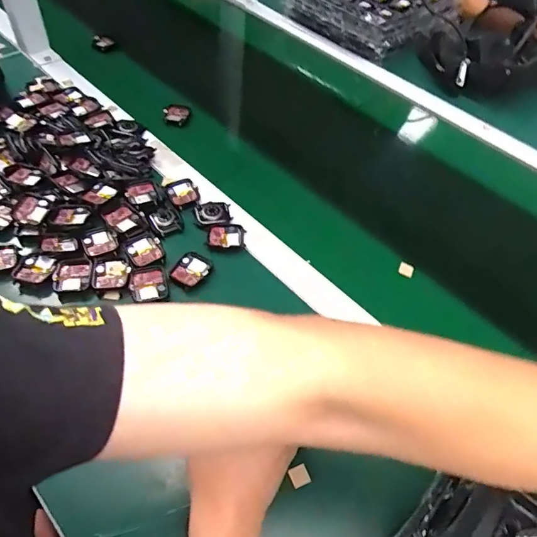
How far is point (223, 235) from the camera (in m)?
0.539
